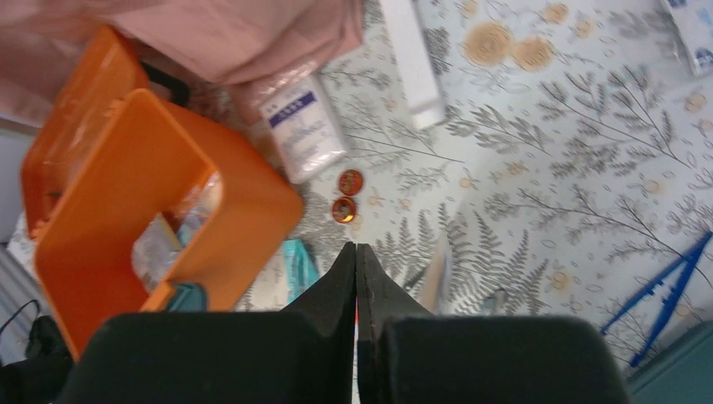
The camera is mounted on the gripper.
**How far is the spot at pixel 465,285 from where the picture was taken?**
From the lens, the spot at pixel 465,285 is about 31.2 centimeters away.

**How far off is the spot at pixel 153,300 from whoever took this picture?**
In camera coordinates, the spot at pixel 153,300 has a depth of 27.9 centimeters.

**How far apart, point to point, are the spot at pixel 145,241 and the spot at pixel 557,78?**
From the spot at pixel 145,241 to the spot at pixel 557,78 it is 45.3 centimeters.

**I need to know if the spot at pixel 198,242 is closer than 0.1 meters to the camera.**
no

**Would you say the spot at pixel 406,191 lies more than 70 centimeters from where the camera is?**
no

